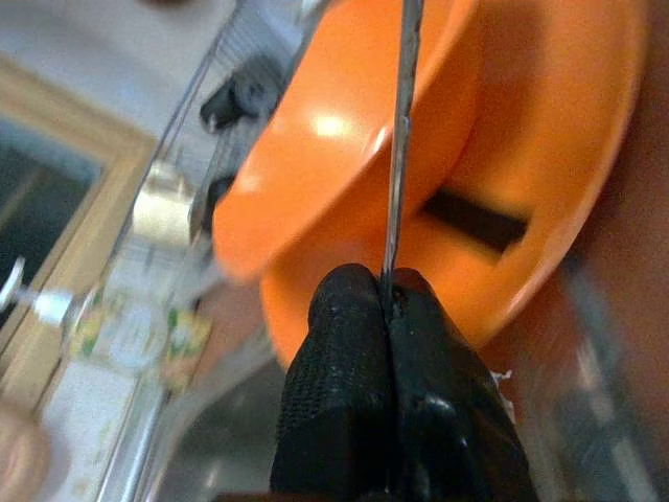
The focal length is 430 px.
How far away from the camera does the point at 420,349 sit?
2.54 inches

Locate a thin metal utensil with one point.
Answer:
(399, 137)

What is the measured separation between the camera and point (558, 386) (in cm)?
11.5

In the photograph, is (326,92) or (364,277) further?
(326,92)

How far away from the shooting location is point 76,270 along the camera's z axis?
0.540 m

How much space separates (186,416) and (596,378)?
1.164 ft

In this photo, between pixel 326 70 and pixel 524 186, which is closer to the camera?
pixel 524 186

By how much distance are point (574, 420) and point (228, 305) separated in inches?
14.30

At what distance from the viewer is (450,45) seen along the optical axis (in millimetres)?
113

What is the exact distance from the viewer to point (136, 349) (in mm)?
406

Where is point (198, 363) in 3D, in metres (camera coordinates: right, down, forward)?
(-0.142, 0.115, 0.430)

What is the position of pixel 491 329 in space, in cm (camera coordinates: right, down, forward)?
(4.4, 2.3, 12.1)

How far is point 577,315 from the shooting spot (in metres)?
0.119

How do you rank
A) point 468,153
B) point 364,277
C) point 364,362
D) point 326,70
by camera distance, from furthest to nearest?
point 326,70 > point 468,153 > point 364,277 > point 364,362

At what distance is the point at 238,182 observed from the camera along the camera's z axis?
26.9 centimetres

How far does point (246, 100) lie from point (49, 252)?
0.355m

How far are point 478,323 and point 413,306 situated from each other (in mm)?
60

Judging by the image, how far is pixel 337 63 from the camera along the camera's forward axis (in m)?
0.260
